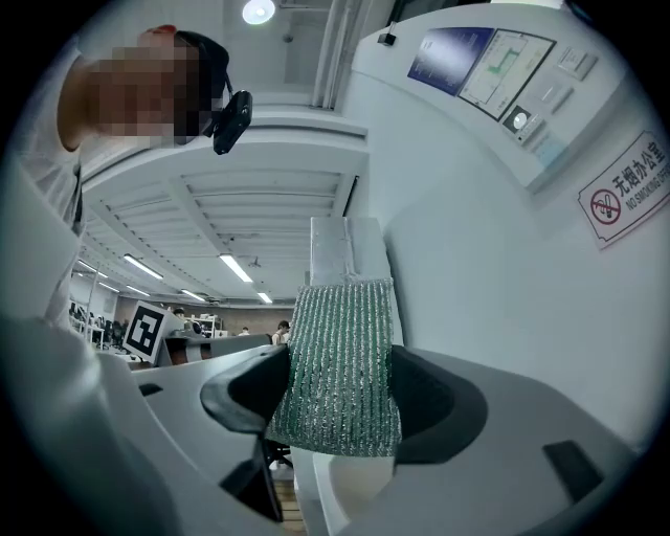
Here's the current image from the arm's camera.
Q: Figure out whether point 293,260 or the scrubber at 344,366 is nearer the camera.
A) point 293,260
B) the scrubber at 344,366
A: B
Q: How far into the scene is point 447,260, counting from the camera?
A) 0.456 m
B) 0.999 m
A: A
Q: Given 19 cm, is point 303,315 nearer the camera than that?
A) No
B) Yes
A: B
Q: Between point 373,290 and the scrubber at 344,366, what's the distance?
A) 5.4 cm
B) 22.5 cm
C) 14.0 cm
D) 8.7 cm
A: A
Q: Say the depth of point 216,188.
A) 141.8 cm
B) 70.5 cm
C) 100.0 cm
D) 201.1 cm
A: A
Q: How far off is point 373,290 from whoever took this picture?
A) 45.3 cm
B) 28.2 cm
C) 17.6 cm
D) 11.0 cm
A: D
